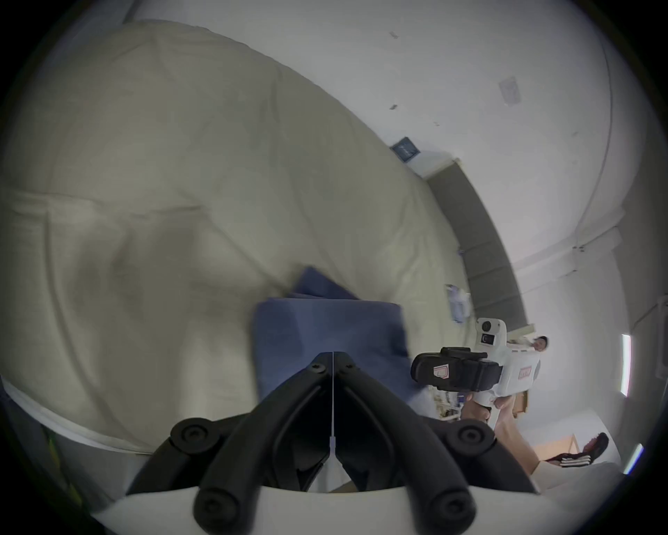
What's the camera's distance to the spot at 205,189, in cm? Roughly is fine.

The spot at 205,189 sits about 17 centimetres away.

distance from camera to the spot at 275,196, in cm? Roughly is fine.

24 centimetres, roughly.

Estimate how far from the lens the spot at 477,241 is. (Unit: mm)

It's about 933 millimetres away.

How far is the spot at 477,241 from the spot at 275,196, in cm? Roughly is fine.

That's roughly 114 centimetres.

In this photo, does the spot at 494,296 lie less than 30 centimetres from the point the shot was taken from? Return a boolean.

False

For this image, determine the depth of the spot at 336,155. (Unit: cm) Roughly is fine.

Its depth is about 39 centimetres.

